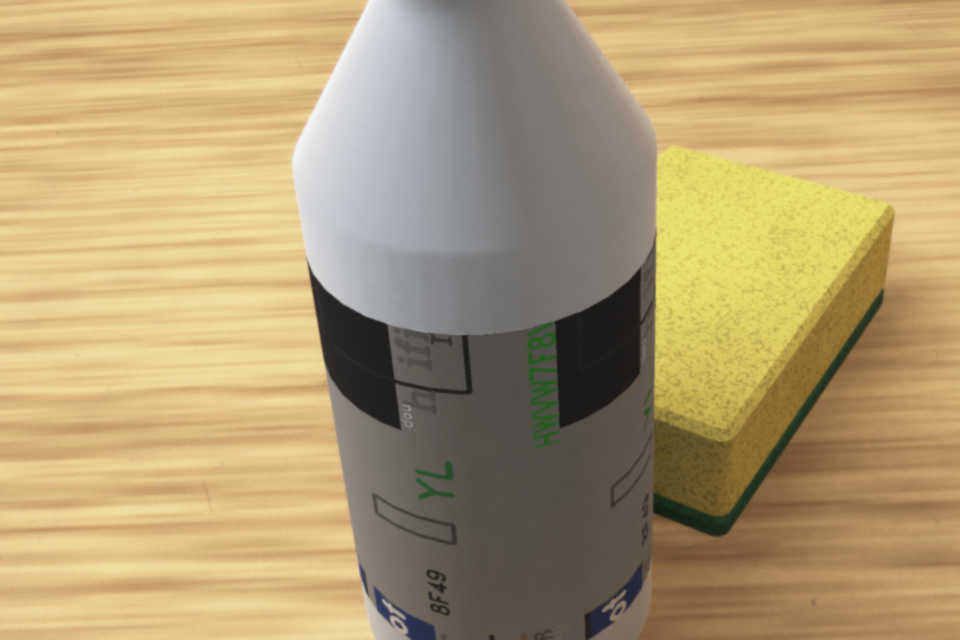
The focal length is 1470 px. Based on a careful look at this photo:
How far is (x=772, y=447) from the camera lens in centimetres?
36.0

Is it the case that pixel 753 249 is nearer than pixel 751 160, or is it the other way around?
pixel 753 249

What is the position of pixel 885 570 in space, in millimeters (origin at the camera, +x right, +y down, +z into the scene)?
(93, 58, 339)

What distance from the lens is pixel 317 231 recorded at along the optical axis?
25.7 centimetres

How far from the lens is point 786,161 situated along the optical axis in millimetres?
475

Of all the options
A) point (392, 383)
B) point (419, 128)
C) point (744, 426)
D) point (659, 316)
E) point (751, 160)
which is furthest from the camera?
point (751, 160)

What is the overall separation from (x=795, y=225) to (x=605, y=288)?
0.147m

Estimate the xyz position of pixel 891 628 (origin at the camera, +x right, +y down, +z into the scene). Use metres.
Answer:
(0.091, 0.068, 0.326)

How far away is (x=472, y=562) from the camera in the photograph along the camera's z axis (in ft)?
0.945

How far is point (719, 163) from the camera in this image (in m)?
0.415

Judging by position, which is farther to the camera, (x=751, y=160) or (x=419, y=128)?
(x=751, y=160)

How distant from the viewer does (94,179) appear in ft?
1.618

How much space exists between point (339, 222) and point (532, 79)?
0.041 m

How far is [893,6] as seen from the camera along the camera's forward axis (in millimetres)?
553

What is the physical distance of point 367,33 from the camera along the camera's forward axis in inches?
9.69

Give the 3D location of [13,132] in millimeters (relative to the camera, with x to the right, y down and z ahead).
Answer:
(-165, -66, 521)

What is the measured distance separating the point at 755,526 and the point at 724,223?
0.085 m

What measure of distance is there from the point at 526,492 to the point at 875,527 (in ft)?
0.371

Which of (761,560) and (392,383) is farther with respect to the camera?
(761,560)

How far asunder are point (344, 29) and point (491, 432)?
333 mm

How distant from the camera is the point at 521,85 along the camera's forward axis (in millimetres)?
239

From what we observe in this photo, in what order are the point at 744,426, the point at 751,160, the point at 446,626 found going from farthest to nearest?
the point at 751,160
the point at 744,426
the point at 446,626

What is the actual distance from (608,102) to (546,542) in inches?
3.47
